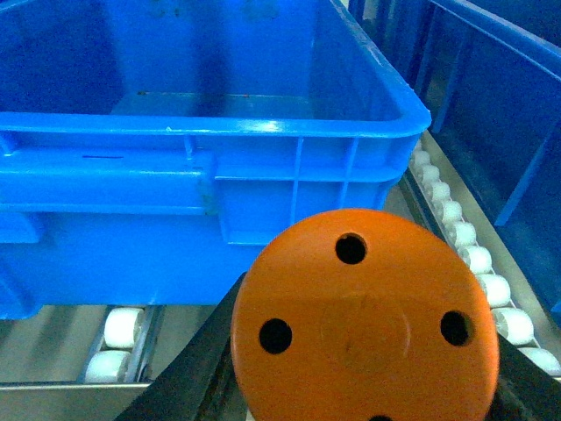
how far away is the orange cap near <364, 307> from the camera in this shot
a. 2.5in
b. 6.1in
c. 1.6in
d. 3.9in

a.

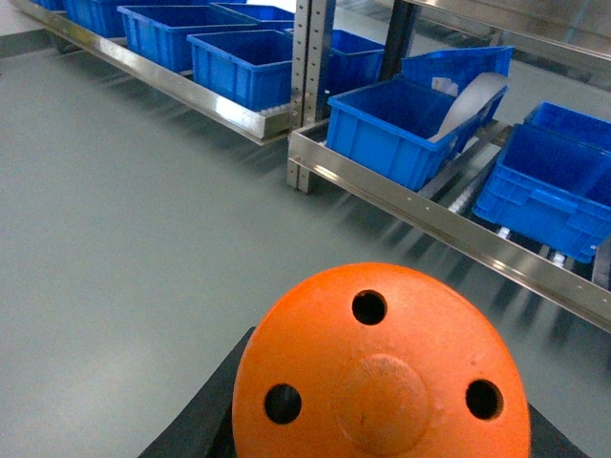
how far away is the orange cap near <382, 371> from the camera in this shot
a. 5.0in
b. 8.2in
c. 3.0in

c.

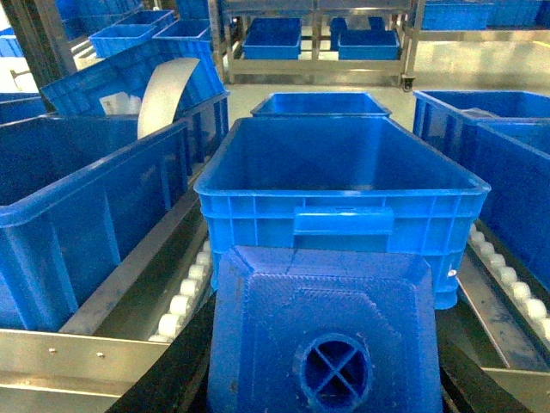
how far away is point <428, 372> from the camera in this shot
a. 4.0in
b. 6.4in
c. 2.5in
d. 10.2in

c.

